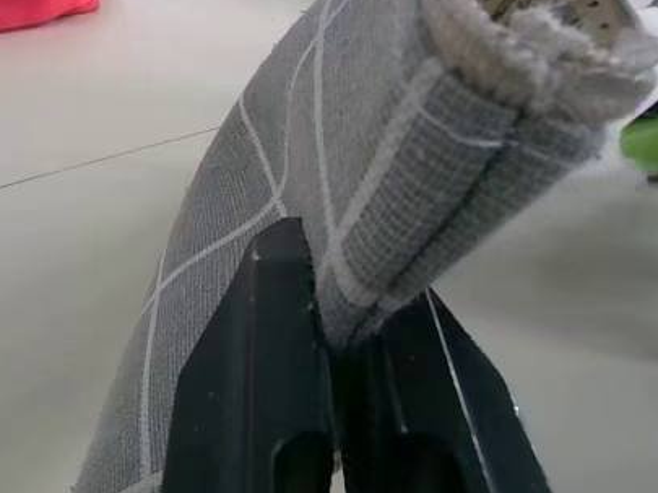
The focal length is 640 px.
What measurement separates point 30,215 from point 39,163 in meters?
0.035

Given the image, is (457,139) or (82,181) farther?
(82,181)

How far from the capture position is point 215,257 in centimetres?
11.6

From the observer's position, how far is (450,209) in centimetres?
6.0

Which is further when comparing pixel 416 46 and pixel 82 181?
pixel 82 181

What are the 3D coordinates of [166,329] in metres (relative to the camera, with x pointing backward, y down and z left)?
(-0.110, 0.014, 0.028)

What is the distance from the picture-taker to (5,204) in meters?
0.249

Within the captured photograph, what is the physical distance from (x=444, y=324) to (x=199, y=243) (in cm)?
6.6

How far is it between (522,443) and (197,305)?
0.063 meters

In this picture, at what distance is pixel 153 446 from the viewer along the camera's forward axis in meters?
0.088

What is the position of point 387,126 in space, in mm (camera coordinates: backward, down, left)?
(-60, -11, -5)

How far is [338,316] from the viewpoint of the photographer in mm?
66

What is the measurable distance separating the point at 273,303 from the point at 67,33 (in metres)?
0.405

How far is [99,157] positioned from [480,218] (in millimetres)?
259

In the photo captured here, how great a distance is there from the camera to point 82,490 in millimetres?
97

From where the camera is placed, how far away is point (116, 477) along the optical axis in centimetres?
9.0

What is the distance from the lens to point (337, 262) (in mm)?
65

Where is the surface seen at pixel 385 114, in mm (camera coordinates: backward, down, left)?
(-60, -12, -5)

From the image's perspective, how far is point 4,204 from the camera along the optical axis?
24.9 centimetres
